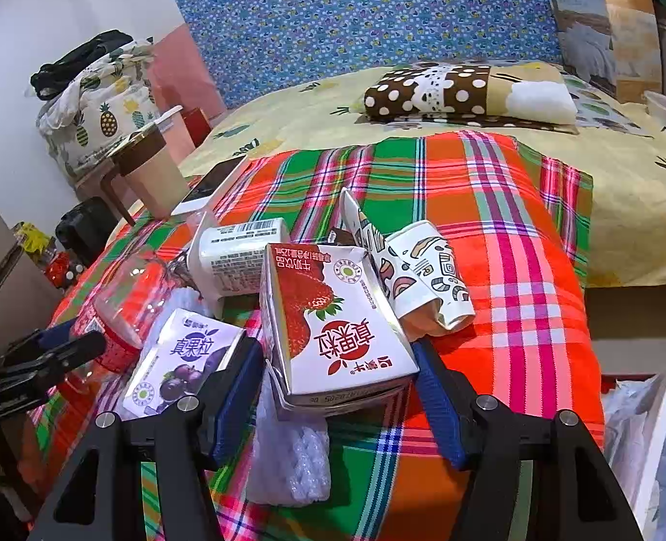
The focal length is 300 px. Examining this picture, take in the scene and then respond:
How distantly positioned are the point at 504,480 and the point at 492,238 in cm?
12.0

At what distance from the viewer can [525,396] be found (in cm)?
8.6

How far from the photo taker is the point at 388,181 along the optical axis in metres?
0.198

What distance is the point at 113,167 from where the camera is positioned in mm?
239

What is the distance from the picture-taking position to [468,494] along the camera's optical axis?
45 mm

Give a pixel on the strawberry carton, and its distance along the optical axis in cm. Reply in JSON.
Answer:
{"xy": [334, 326], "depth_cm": 9.9}

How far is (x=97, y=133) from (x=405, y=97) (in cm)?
73.2

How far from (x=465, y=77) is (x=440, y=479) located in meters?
0.493

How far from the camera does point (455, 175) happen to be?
18.5 centimetres

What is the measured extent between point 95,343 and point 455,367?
185 millimetres

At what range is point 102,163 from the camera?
1.958 ft

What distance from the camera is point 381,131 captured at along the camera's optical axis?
1.429 ft

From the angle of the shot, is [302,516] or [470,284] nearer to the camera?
[302,516]

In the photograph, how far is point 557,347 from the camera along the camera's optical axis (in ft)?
0.302

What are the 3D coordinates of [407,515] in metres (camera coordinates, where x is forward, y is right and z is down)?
(0.071, 0.024, 0.079)

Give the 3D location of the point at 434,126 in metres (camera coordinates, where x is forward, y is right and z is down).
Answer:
(0.404, 0.154, -0.221)

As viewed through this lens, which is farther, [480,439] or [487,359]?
[487,359]

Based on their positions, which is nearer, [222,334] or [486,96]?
[222,334]
